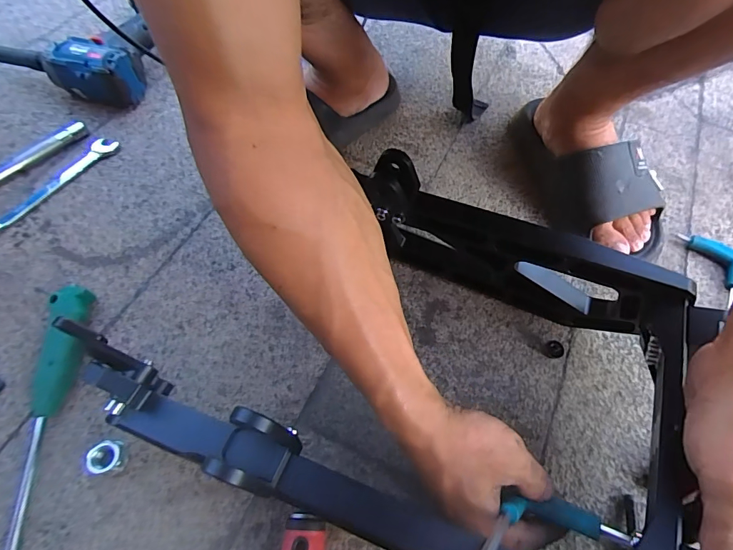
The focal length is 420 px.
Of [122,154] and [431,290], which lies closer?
[431,290]

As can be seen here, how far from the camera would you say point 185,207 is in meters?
0.478

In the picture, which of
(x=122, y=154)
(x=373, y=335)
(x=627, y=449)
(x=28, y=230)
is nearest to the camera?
(x=373, y=335)

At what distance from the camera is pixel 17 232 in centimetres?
45.8

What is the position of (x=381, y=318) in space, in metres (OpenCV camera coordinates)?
(0.010, 0.028, 0.266)

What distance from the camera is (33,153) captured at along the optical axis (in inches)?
19.98

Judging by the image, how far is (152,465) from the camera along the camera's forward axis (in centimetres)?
34.9

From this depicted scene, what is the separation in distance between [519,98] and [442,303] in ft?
1.132

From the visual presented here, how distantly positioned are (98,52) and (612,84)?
0.560m

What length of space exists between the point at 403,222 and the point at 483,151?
22.9 cm

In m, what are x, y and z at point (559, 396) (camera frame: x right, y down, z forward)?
(0.178, 0.111, 0.371)

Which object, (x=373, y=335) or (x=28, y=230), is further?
(x=28, y=230)

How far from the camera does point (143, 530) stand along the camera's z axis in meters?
0.327

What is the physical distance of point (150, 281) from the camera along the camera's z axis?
1.419 ft

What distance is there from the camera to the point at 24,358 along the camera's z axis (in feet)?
1.288

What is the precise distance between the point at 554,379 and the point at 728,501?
0.186 metres

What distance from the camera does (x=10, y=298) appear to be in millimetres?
420

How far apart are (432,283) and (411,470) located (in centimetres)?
17.9

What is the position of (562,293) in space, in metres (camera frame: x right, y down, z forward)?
(0.182, 0.018, 0.374)

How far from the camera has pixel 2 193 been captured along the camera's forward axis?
48.8 centimetres

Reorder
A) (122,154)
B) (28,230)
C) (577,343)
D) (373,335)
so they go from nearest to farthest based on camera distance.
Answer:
1. (373,335)
2. (577,343)
3. (28,230)
4. (122,154)

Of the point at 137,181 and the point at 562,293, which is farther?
the point at 137,181

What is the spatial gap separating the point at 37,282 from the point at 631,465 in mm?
572
